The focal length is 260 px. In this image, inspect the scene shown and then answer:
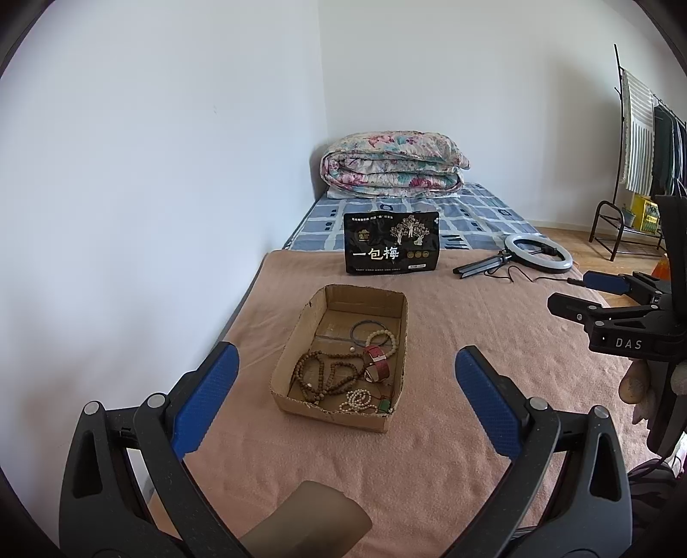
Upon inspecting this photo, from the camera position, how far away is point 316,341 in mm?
471

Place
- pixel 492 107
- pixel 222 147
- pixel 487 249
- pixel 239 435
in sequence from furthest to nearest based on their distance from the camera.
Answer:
pixel 492 107 > pixel 487 249 > pixel 222 147 > pixel 239 435

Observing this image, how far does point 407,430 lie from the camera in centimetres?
31.4

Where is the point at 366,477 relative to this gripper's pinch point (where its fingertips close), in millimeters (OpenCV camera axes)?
(29, 227, 128)

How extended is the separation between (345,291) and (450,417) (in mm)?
305

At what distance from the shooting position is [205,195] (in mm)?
453

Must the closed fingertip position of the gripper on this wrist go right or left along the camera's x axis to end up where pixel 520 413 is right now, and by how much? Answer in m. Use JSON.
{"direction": "right", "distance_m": 0.059}

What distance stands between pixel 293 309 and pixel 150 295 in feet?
1.00

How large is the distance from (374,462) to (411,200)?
3.833 ft

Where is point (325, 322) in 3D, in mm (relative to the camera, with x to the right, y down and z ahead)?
(-36, 102, 509)

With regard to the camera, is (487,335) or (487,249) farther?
(487,249)

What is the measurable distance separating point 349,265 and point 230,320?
12.33 inches

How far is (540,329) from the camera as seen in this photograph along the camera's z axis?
1.416 feet

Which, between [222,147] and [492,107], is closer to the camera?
[222,147]

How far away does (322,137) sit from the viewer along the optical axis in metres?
1.43

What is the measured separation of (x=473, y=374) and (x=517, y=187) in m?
2.03

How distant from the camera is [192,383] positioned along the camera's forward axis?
0.267 feet

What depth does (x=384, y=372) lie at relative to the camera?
0.36m

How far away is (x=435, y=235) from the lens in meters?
0.62

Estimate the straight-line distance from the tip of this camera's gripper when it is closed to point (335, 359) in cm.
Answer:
32.5

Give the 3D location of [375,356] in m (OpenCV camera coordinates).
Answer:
(0.046, 0.124, 0.365)

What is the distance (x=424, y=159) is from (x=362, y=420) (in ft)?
3.86

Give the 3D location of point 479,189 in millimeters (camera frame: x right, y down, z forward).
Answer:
(841, -505, 1438)

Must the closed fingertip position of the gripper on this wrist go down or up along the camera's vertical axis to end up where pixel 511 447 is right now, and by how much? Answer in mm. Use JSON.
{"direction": "down", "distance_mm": 24}

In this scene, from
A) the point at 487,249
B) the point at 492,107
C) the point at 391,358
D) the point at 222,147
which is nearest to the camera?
the point at 391,358

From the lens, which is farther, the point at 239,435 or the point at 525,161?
the point at 525,161

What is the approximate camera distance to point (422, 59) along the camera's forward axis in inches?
48.63
